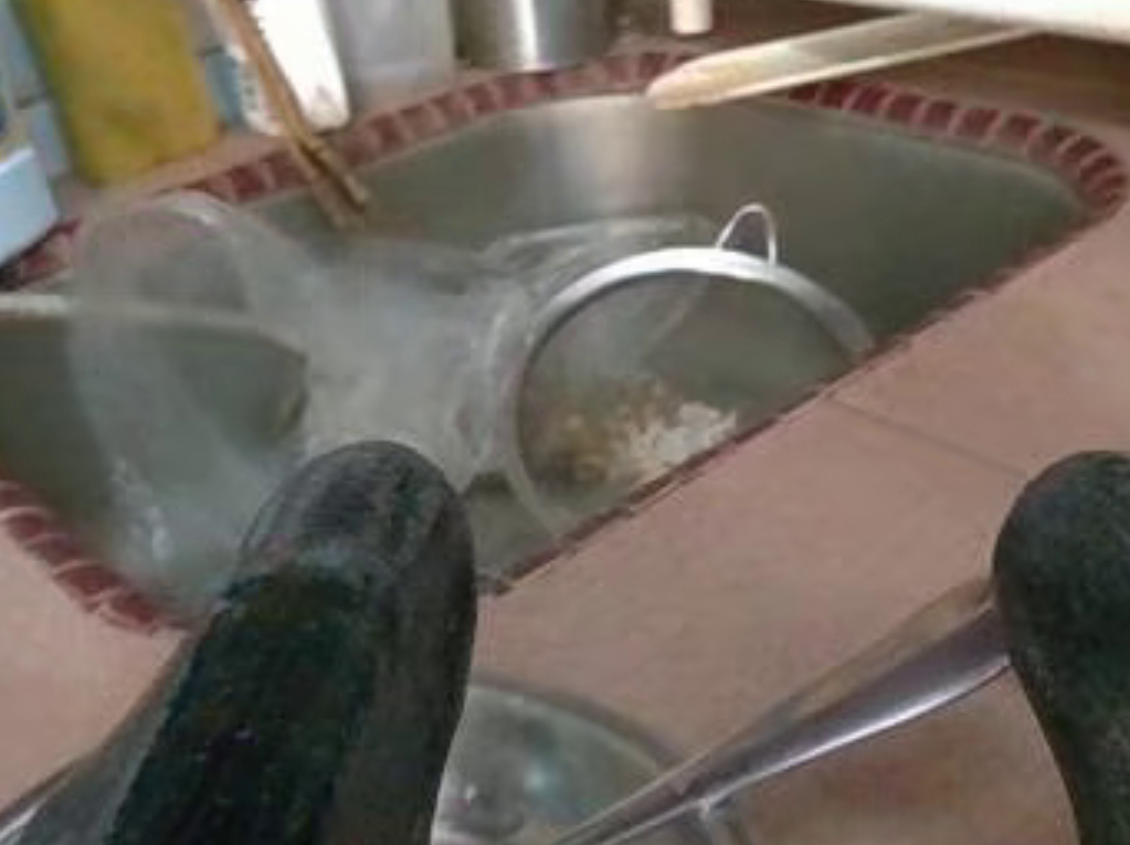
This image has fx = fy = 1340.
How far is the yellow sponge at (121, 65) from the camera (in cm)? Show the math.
True span ≈ 6.4 cm
Edge pixels: (48, 88), (191, 44)
Span in pixels = √((191 - 48)² + (88 - 44)²) = 150 px
Distance from the camera = focal length × true span / span in pixels = 1340 × 6.4 / 150 = 57.2 cm
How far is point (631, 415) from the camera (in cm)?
62.7
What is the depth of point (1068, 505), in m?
0.100
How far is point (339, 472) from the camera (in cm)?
10.1
